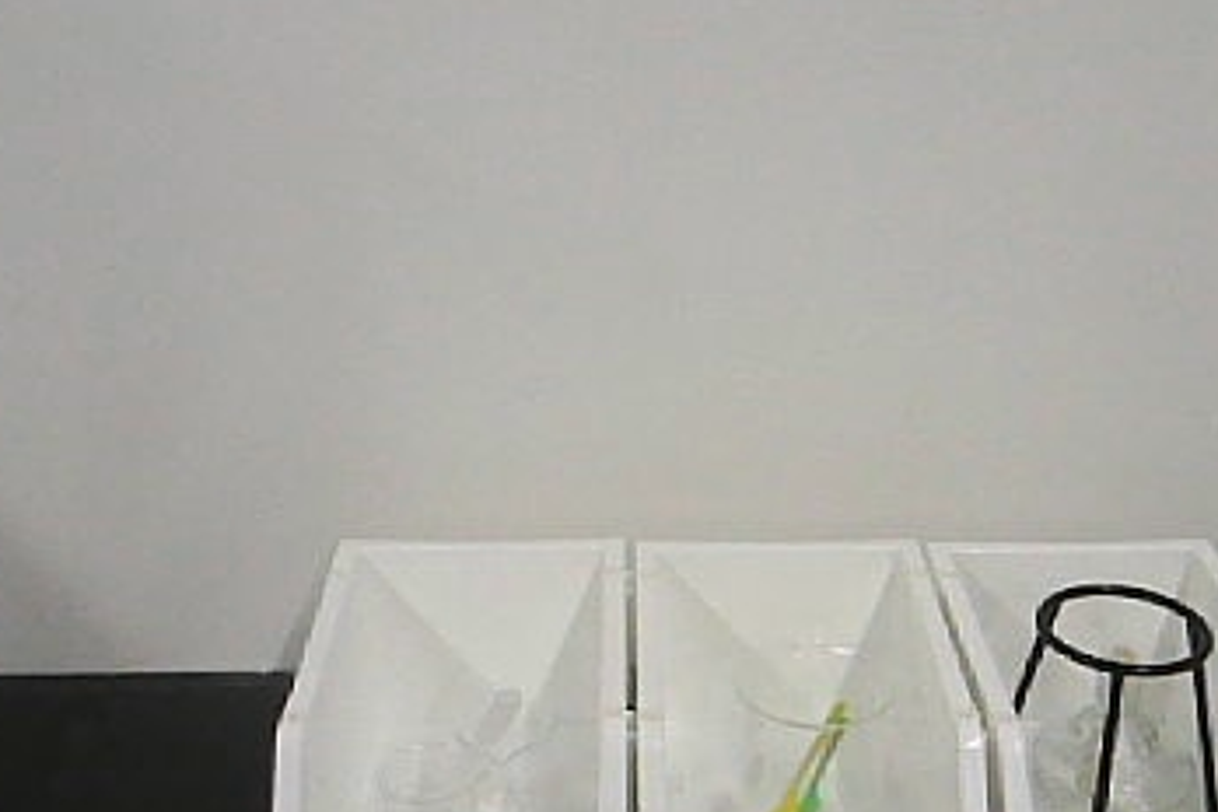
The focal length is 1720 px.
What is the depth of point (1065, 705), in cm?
94.8
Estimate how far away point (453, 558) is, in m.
0.923
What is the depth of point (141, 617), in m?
1.006
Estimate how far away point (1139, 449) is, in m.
0.972
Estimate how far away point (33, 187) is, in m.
0.905
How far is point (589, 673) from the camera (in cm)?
94.8
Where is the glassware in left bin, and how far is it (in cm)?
(467, 803), 88.0 cm
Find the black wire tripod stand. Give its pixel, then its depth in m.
(1048, 645), 0.927 m
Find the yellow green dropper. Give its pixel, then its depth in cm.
(799, 806), 86.0 cm
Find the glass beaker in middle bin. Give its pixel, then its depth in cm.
(799, 726), 94.1 cm
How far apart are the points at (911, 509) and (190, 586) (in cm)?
41.7
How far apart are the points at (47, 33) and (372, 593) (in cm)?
33.0
